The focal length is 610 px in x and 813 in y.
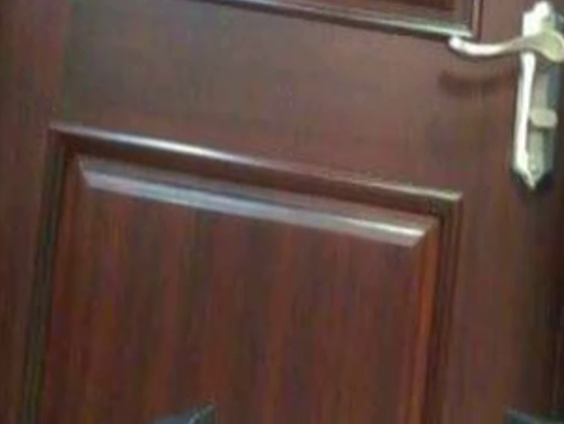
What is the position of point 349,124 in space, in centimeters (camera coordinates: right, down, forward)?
(7.2, -6.8, 63.6)

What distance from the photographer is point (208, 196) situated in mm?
647

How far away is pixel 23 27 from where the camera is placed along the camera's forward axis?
671 millimetres

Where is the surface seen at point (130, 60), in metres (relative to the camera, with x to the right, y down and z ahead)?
(-0.158, -0.119, 0.660)

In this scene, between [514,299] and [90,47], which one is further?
[90,47]

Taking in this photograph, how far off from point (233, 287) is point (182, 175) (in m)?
0.103

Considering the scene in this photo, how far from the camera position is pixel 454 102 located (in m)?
0.627

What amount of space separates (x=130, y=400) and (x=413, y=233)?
12.65 inches

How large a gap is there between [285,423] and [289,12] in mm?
322

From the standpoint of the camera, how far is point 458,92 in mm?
627

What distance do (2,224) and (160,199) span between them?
166mm

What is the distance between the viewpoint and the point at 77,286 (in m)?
0.656

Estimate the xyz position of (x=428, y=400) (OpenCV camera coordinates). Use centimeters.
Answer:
(15.2, 14.6, 62.0)

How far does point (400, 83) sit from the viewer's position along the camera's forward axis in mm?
634

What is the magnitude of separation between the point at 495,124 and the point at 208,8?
12.37 inches

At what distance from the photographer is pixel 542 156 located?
606 mm

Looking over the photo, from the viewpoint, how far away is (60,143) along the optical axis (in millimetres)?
663

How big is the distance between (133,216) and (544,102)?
0.433m

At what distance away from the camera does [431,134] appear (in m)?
0.628
